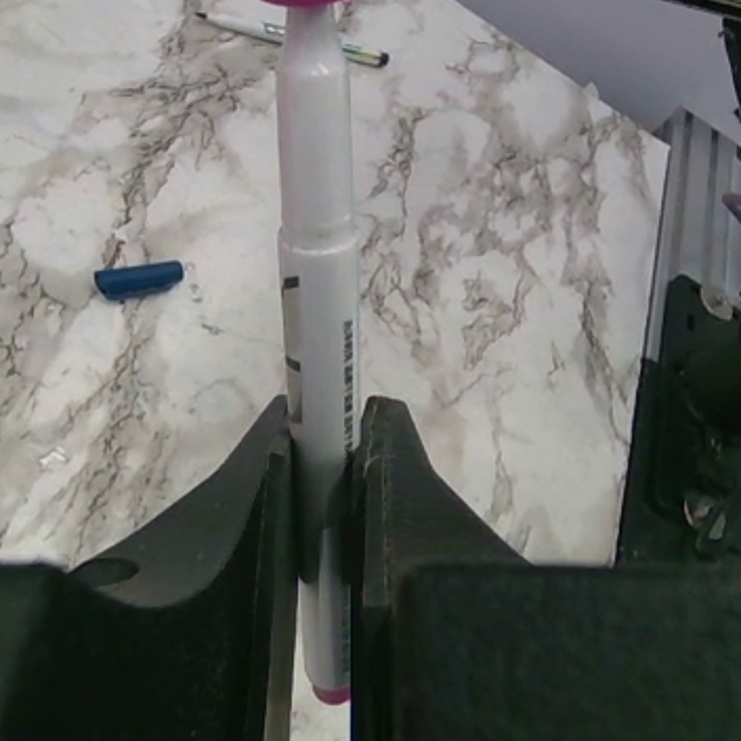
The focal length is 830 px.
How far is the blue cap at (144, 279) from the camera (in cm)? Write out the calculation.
Actual size ≈ 4.1 cm
Endpoints: (97, 286), (183, 275)
Size in pixels = √((183 - 97)² + (286 - 275)²) = 87 px
Depth = focal length × actual size / size in pixels = 830 × 4.1 / 87 = 39.1 cm
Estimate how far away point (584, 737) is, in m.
0.030
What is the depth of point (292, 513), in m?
0.092
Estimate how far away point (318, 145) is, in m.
0.092
